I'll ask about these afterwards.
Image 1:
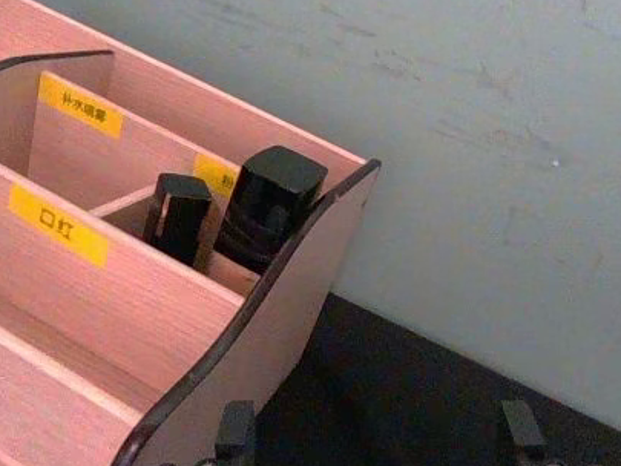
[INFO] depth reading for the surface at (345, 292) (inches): 18.0
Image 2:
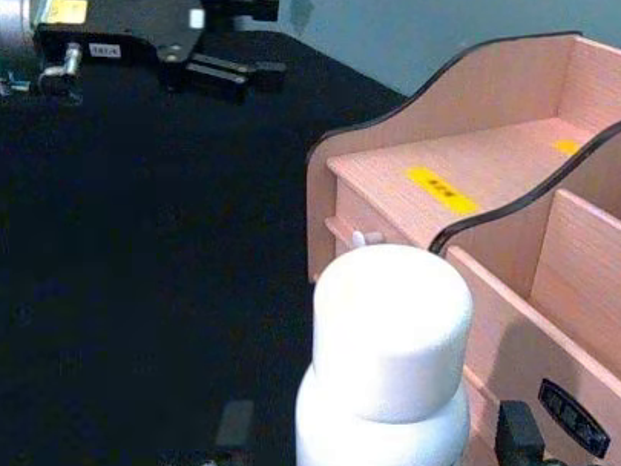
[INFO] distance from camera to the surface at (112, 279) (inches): 14.8
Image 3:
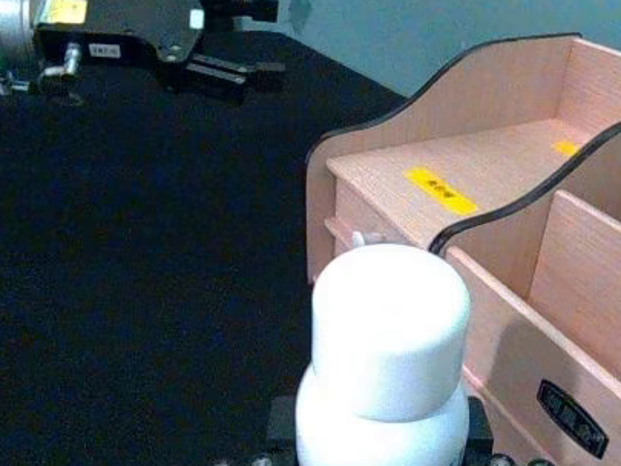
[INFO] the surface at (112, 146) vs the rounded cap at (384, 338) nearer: rounded cap at (384, 338)
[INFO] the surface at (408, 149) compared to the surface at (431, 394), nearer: surface at (431, 394)
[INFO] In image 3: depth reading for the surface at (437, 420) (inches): 5.1
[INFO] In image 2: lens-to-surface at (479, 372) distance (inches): 9.6
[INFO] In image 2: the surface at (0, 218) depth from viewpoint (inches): 17.1
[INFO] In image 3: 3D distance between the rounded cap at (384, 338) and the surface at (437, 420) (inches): 1.1
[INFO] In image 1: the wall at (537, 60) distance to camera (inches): 13.9
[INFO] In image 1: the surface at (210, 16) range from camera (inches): 16.3
